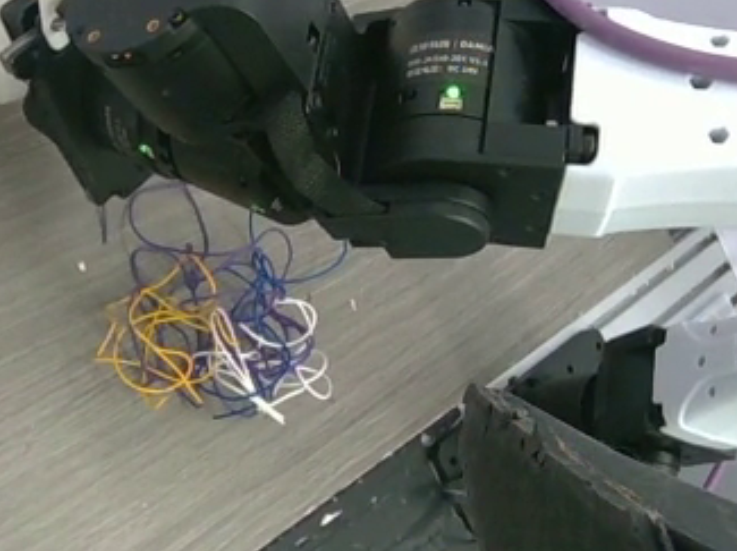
Question: Which of the two, the point at column 431, row 146 or the point at column 699, row 545, is further from the camera?
A. the point at column 699, row 545
B. the point at column 431, row 146
Answer: B.

Question: What is the distance between the point at column 699, row 545 and the point at column 431, row 146, measured point to point?
A. 30 cm
B. 21 cm
C. 15 cm
D. 10 cm
Answer: B.

Question: I want the depth gap: how far behind the point at column 12, row 481 is the point at column 157, row 336?
A. 10 cm
B. 17 cm
C. 6 cm
D. 27 cm
Answer: C.

Question: For this photo, is the point at column 608, row 309 or the point at column 475, row 325 closer to the camera?
A. the point at column 475, row 325
B. the point at column 608, row 309
Answer: A.

Question: Estimate how far from the lens the point at column 386, row 477 is.
A. 16 cm
B. 58 cm
C. 30 cm
Answer: B.

